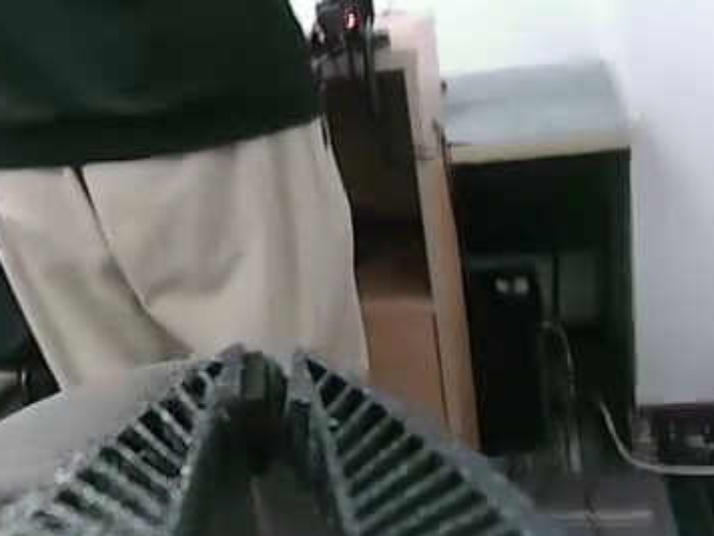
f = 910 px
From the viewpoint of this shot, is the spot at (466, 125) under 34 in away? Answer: no
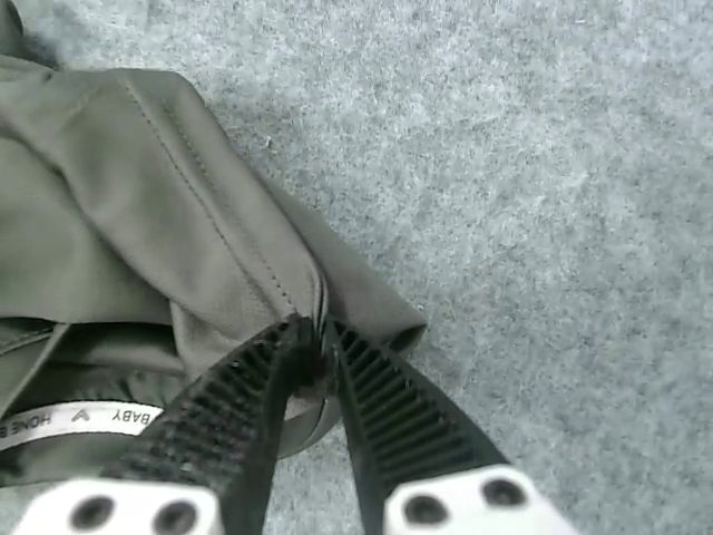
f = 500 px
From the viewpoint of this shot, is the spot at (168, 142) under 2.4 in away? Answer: no
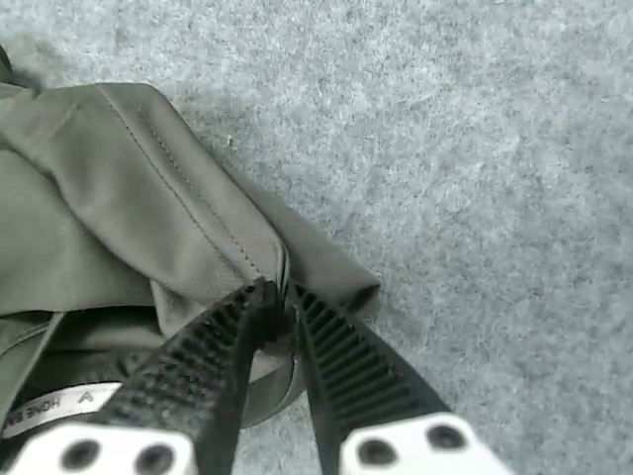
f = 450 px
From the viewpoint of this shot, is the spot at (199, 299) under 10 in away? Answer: yes
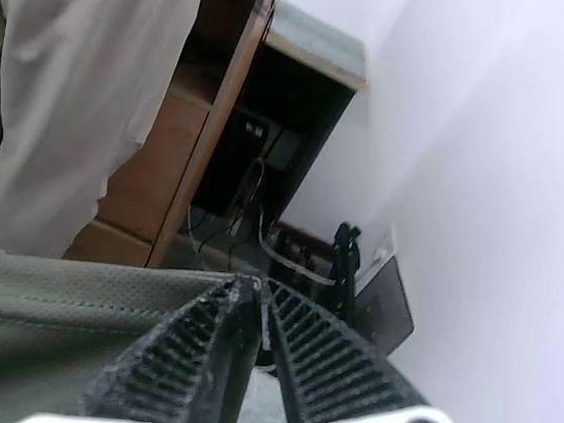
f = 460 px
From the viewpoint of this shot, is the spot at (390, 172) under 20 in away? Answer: no
